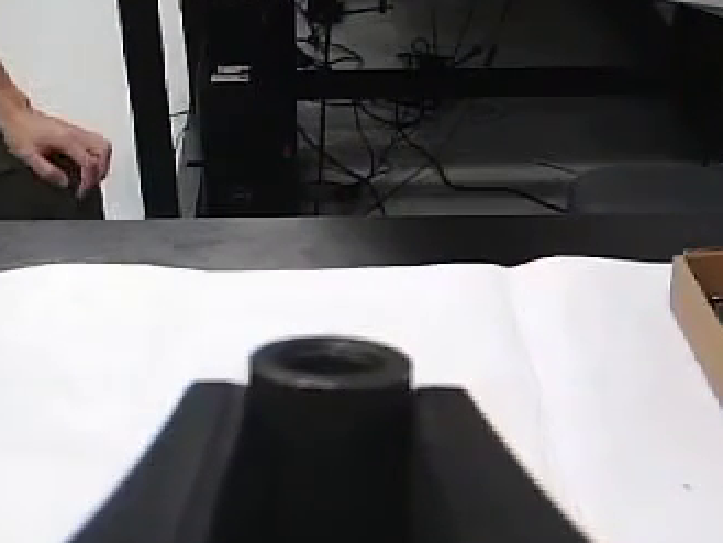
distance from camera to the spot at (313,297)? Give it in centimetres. 72.3 centimetres.
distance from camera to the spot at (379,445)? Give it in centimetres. 11.0 centimetres.
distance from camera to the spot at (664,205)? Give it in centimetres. 139.0 centimetres.
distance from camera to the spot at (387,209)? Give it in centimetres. 209.9 centimetres.
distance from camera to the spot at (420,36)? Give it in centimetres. 269.5 centimetres.
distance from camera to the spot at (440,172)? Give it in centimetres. 222.1 centimetres.
